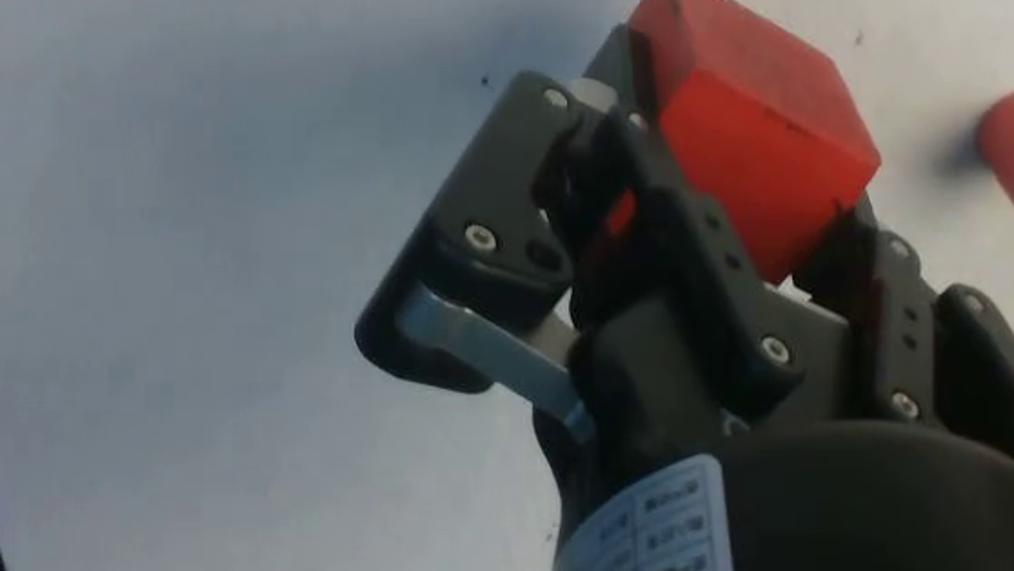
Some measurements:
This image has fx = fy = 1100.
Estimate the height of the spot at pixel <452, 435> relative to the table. approx. 0.000 m
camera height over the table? approx. 0.295 m
